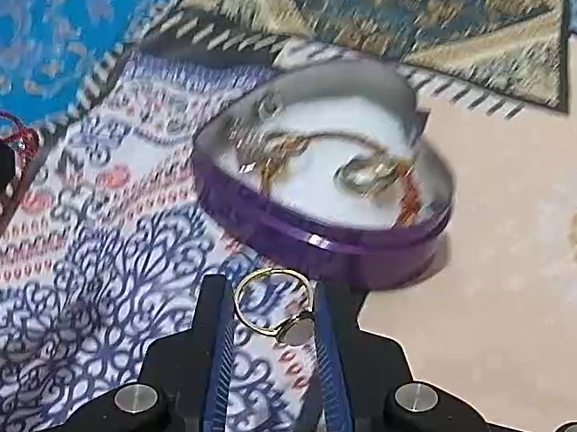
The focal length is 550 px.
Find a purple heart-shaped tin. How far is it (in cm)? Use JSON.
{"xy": [327, 235], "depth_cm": 18.3}
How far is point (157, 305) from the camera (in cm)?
19.6
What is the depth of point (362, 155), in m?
0.22
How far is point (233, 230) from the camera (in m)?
0.21
